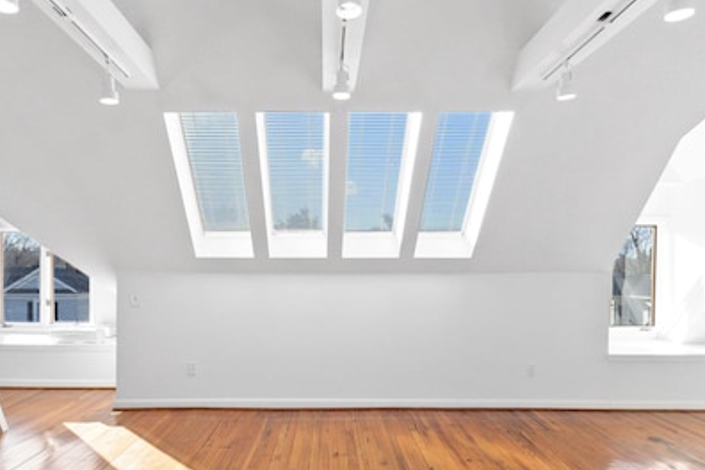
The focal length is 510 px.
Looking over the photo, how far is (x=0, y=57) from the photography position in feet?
10.0

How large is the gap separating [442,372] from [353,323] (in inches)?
38.6

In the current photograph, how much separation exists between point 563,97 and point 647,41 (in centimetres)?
65

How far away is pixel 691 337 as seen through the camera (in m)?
5.27

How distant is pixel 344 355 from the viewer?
482cm

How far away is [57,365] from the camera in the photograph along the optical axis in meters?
5.40

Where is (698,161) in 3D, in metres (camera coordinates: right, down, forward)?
(3.31, -0.70, 4.85)

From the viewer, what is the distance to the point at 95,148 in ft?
12.0

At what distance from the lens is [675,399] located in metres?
4.80

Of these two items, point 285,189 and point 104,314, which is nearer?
point 285,189

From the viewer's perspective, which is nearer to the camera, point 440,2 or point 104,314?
point 440,2

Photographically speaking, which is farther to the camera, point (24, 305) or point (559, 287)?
point (24, 305)

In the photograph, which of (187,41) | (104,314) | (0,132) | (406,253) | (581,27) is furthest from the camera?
(104,314)

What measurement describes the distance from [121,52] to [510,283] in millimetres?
3750

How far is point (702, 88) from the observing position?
10.6ft

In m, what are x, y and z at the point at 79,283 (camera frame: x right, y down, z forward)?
(-3.32, 0.60, 6.13)

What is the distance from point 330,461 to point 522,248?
2.46 meters

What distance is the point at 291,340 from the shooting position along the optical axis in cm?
481

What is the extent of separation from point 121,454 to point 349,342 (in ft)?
6.95

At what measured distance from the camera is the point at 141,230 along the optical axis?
171 inches

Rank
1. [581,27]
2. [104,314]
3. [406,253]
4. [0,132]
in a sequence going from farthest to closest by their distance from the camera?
[104,314] > [406,253] > [0,132] > [581,27]

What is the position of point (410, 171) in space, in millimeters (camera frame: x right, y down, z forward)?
(458, -496, 4007)

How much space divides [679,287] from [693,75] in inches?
121
